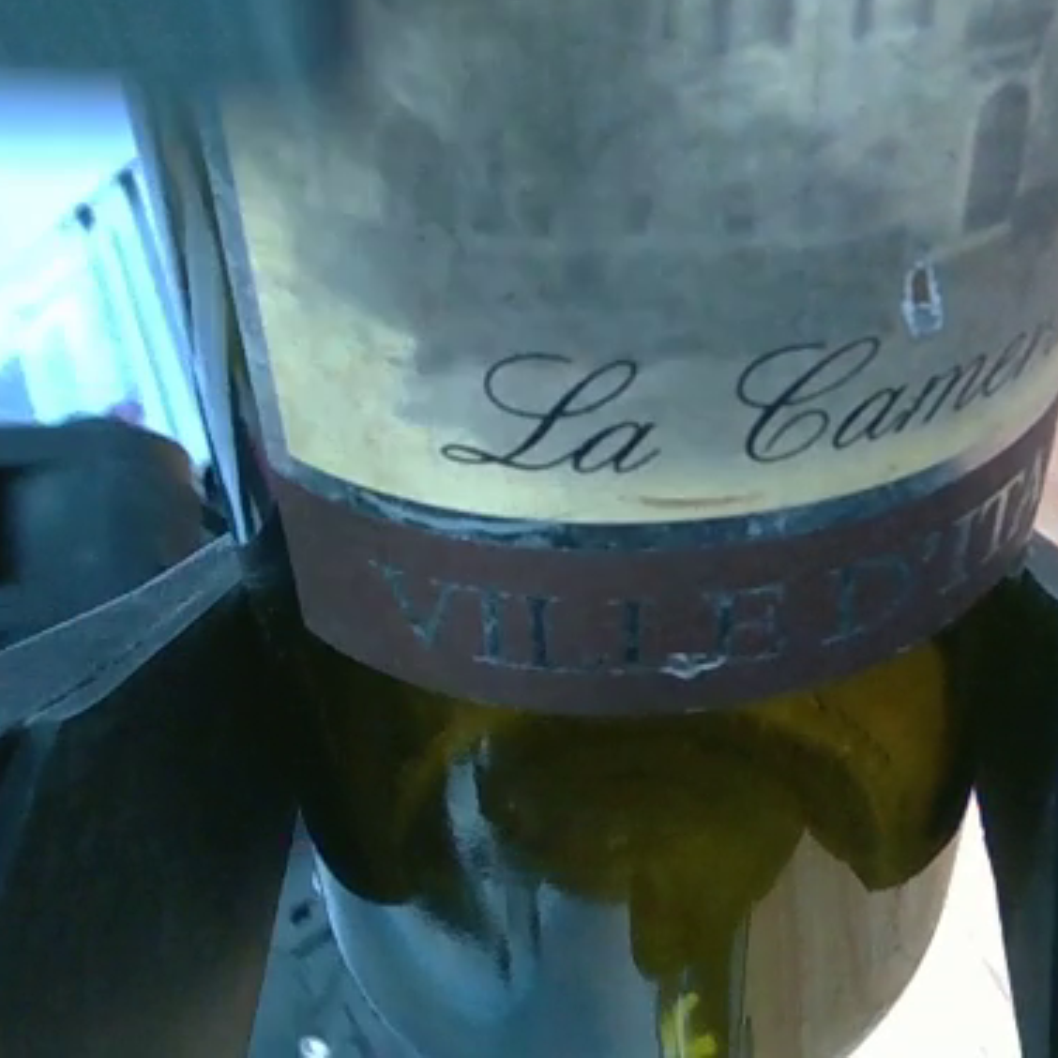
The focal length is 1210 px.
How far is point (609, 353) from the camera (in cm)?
6.9
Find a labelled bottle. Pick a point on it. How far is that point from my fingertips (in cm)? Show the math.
Where the fingertips would meet: pixel (646, 535), depth ≈ 14.9 cm
Labelled bottle: pixel (642, 268), depth ≈ 6.6 cm
Ahead = object depth - fingertip depth = 6.6 - 14.9 = -8.3 cm
Right of the fingertips ≈ 0.3 cm
Down from the fingertips ≈ -2.5 cm
Straight-line distance = √(ahead² + right² + down²) = √((-8.3)² + 0.3² + (-2.5)²) = 8.7 cm
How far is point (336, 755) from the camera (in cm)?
9.9
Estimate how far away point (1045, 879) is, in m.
0.106
